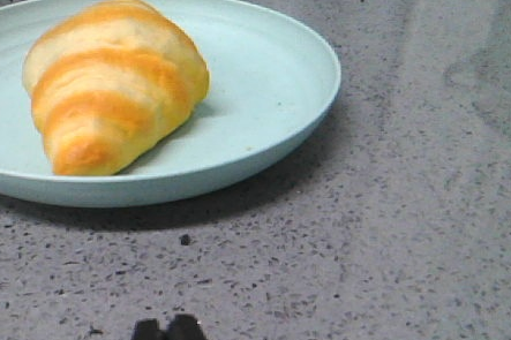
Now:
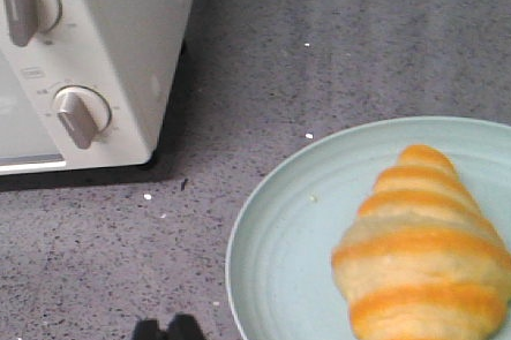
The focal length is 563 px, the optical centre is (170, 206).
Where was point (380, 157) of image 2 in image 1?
hidden
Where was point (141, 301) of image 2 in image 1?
out of view
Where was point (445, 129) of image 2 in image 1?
[161, 1]
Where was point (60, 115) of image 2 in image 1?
out of view
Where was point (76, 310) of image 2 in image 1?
out of view
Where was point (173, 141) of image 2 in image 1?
out of view
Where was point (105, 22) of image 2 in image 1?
out of view
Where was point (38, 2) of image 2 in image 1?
out of view
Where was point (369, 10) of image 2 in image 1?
out of view
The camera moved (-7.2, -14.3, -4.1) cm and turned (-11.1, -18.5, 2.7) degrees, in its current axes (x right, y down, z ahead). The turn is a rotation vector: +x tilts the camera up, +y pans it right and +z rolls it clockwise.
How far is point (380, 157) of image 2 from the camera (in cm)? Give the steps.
In image 1: hidden, so can't triangulate
Estimated depth: about 35.2 cm
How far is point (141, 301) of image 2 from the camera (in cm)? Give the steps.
In image 1: out of view, so can't triangulate
Estimated depth: about 34.3 cm
